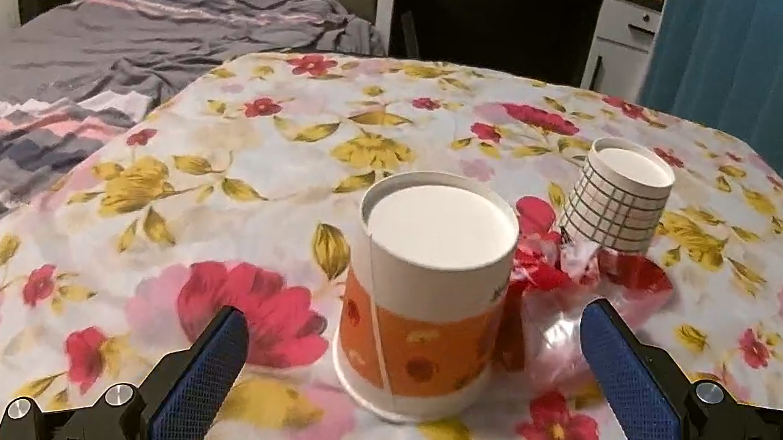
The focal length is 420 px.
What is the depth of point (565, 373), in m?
0.157
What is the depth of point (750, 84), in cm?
66.6
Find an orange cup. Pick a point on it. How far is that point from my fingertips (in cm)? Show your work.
Where the fingertips would meet: at (415, 304), depth ~ 13.1 cm
Orange cup: at (430, 299), depth ~ 12.3 cm
Ahead = object depth - fingertip depth = 12.3 - 13.1 = -0.8 cm
Right of the fingertips ~ 0.5 cm
Down from the fingertips ~ -0.4 cm
Straight-line distance = sqrt(ahead**2 + right**2 + down**2) = sqrt((-0.8)**2 + 0.5**2 + (-0.4)**2) = 1.0 cm
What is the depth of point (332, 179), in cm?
28.4
